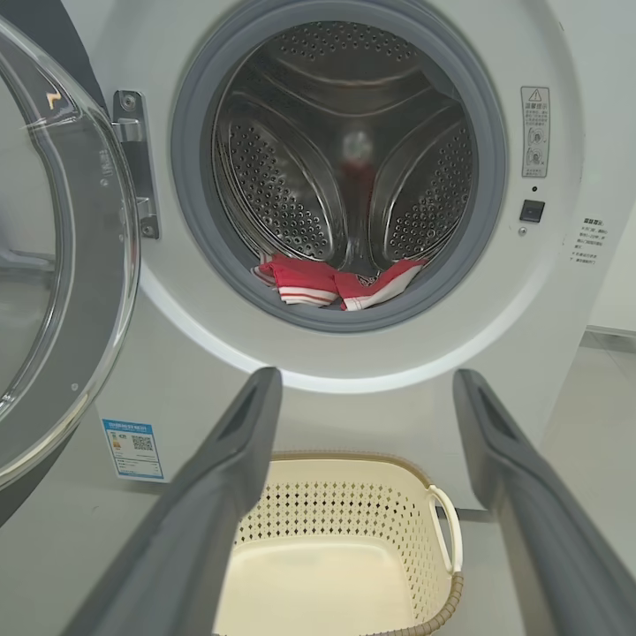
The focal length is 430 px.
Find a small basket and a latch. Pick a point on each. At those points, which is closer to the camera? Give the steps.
Small basket: pixel (344, 568), depth ≈ 56.3 cm
Latch: pixel (129, 113), depth ≈ 39.7 cm
Compare the depths: 39.7 < 56.3
Closer: latch
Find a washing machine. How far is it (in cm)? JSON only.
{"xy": [81, 153], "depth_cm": 28.7}
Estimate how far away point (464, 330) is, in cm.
49.6
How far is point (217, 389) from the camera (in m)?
0.528
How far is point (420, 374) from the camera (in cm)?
51.5
